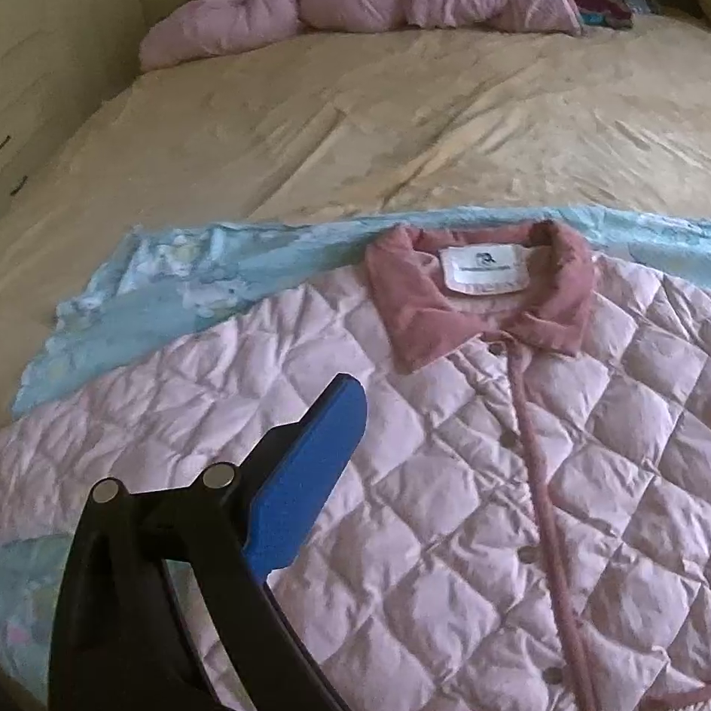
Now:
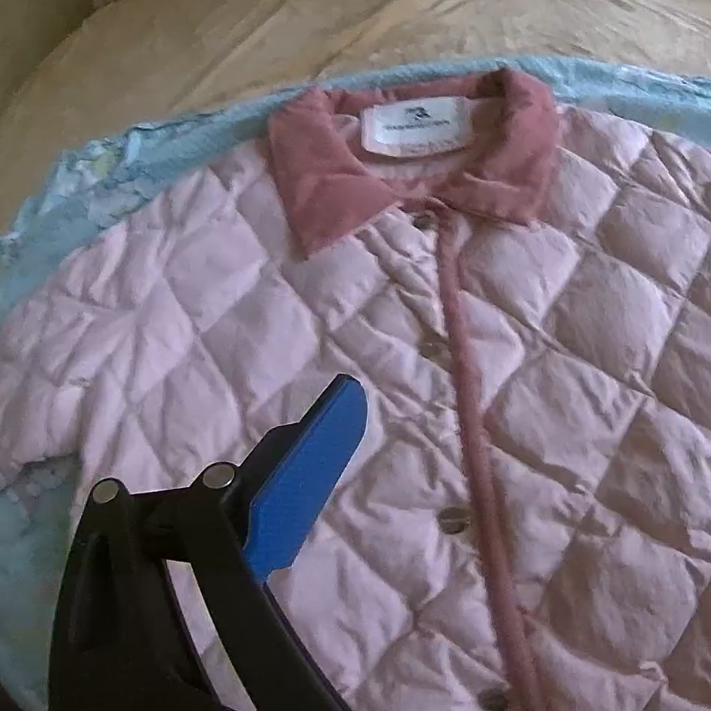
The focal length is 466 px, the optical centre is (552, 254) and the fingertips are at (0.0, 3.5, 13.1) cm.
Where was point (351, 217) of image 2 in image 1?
[444, 343]
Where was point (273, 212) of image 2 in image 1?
[377, 333]
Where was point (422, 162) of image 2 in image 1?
[490, 299]
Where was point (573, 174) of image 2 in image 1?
[605, 315]
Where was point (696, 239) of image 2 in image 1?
[693, 365]
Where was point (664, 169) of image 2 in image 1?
[671, 310]
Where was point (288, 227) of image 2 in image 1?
[391, 346]
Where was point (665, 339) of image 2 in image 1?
[668, 436]
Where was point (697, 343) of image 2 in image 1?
[691, 439]
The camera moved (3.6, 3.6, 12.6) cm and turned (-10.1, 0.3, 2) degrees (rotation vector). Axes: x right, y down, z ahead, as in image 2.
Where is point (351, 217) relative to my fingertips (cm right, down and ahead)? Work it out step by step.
In image 1: (444, 343)
Lens distortion: too large to triangulate
Depth by eye ≈ 29.1 cm
Right of the camera ≈ -13.5 cm
Down from the camera ≈ -2.5 cm
From the fingertips = (right, down, depth) - fingertips = (-13.5, -2.5, 29.1) - (0.0, 3.5, 13.1) = (-13.5, -6.0, 16.0) cm
Would closing now pinch that exact spot? no
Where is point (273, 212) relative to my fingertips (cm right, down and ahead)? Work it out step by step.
In image 1: (377, 333)
Lens distortion: too large to triangulate
Depth by eye ≈ 28.7 cm
Right of the camera ≈ -19.9 cm
Down from the camera ≈ -3.0 cm
From the fingertips = (right, down, depth) - fingertips = (-19.9, -3.0, 28.7) - (0.0, 3.5, 13.1) = (-19.9, -6.5, 15.6) cm
Would closing now pinch that exact spot? no
